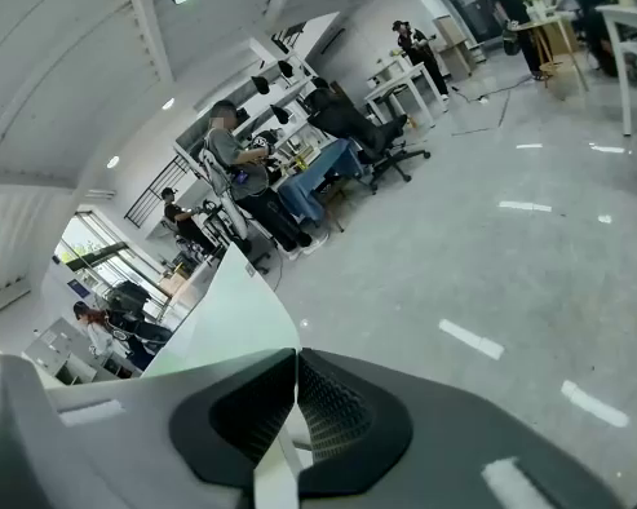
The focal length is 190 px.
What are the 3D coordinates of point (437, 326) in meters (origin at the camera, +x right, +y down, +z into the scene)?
(0.535, 0.317, 0.787)

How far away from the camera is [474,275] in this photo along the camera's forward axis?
813 millimetres

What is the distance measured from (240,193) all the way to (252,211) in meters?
0.208

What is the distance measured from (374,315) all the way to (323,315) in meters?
0.374

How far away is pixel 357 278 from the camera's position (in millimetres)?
1331

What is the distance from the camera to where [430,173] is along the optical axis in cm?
157.2

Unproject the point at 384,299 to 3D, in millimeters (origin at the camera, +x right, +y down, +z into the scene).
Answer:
(375, 251, 1076)

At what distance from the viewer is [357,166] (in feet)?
5.779

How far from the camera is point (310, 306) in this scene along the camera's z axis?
142.8cm

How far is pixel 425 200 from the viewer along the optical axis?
1393mm

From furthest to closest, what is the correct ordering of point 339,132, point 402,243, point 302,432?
point 339,132, point 402,243, point 302,432

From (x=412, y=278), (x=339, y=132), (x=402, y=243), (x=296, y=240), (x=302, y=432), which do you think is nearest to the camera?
(x=302, y=432)

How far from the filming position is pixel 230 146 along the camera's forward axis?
1329 mm

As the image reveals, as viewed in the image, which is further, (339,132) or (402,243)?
(339,132)

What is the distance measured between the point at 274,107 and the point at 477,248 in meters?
2.397

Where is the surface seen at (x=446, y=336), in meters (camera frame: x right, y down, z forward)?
(0.547, 0.344, 0.728)

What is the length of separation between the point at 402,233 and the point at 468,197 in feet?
1.704

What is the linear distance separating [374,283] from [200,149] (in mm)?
2216

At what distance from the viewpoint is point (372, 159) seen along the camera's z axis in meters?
1.693

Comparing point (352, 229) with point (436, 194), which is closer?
point (436, 194)

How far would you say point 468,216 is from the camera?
1.045 m

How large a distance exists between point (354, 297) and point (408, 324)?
40.6 cm
